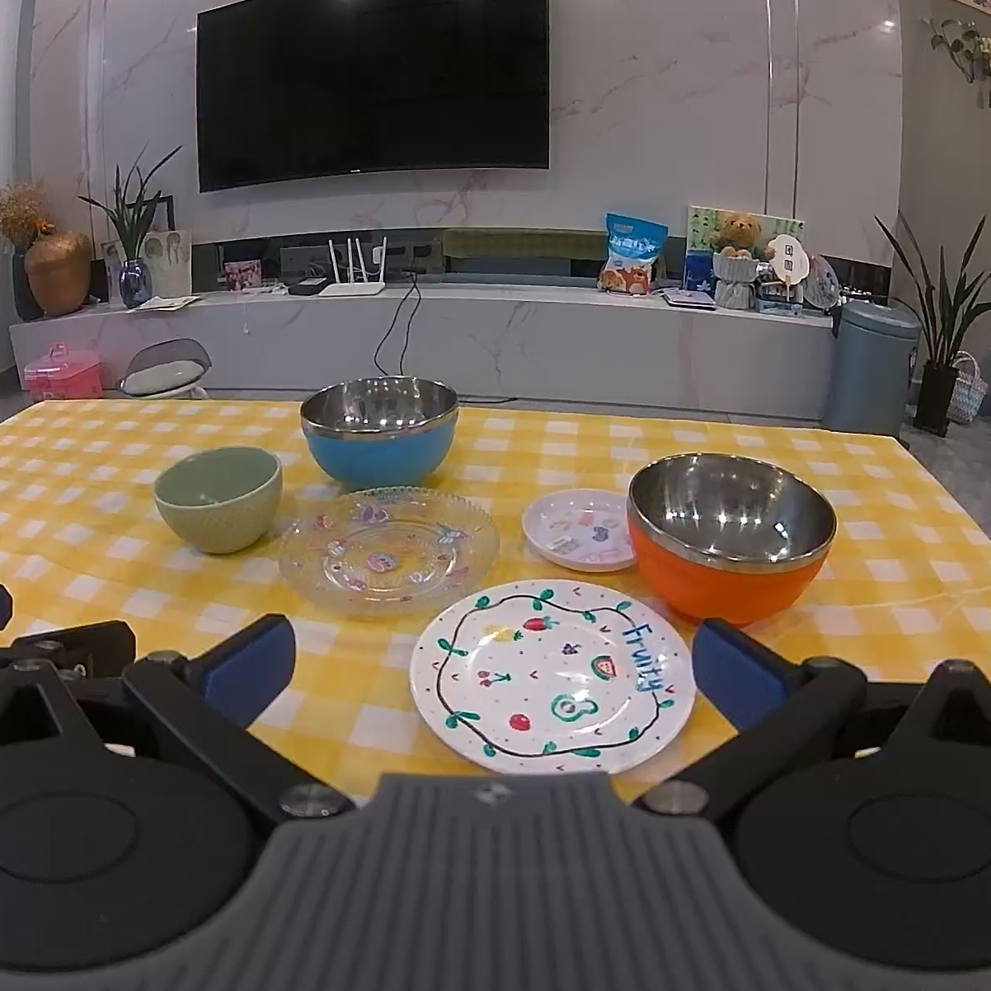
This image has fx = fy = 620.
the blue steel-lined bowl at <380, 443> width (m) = 0.111
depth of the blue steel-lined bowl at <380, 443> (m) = 0.425
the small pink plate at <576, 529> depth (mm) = 428
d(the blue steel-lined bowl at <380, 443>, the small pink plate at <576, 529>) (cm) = 14.9
